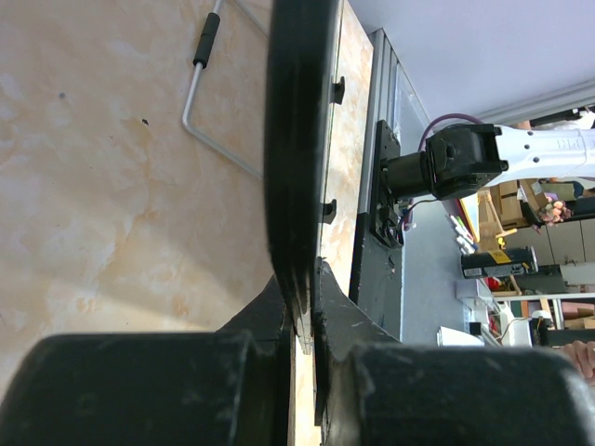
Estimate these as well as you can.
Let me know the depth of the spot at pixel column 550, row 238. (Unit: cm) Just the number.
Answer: 363.3
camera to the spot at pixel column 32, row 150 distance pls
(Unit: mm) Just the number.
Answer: 176
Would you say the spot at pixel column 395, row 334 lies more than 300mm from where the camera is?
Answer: yes
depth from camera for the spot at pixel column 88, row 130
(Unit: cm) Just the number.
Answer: 20.0
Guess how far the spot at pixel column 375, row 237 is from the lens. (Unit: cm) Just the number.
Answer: 47.9
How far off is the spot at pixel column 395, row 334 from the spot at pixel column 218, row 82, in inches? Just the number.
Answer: 14.8
